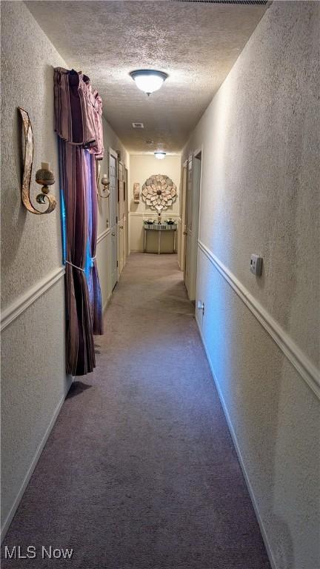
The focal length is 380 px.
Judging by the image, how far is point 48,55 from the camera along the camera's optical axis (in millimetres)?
2018

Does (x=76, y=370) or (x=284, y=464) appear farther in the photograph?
(x=76, y=370)

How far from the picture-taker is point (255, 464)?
1688 millimetres

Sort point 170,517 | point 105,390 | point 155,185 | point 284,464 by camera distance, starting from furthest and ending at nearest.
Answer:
1. point 155,185
2. point 105,390
3. point 170,517
4. point 284,464

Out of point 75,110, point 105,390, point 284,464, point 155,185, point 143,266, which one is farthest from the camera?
point 155,185

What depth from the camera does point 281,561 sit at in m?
1.31

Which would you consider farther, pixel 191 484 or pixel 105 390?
pixel 105 390

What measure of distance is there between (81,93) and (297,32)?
52.1 inches

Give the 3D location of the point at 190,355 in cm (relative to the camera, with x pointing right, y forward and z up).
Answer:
(27, 329, -62)

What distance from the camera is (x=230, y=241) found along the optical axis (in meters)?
2.40

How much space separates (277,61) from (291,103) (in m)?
0.30

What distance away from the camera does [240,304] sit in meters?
2.08

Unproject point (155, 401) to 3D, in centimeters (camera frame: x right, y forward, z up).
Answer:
(-3, 254, -78)

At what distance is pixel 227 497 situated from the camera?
1741 millimetres

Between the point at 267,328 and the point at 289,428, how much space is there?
0.40 meters

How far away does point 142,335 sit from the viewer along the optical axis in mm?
3715

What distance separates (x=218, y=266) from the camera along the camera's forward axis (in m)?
2.81

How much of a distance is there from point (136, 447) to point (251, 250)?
1225mm

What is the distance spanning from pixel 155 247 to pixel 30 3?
24.2ft

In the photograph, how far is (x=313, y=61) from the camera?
1144 millimetres

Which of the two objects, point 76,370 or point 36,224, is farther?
point 76,370

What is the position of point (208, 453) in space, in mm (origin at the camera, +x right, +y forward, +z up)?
(262, 2041, -910)

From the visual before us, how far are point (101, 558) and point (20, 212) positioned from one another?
4.65ft
